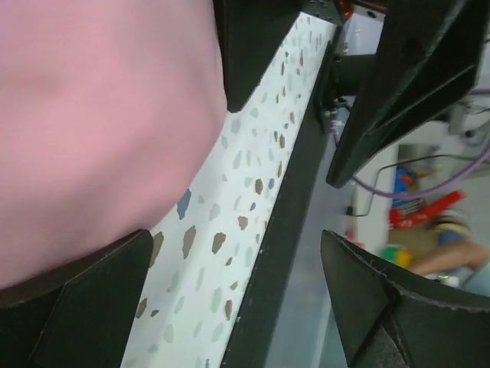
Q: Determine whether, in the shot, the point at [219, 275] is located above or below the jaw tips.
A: below
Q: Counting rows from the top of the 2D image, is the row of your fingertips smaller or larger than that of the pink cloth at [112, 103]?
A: larger
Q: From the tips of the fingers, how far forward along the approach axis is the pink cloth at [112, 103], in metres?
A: 0.016 metres
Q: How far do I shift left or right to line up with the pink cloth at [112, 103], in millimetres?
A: 43 millimetres to the left
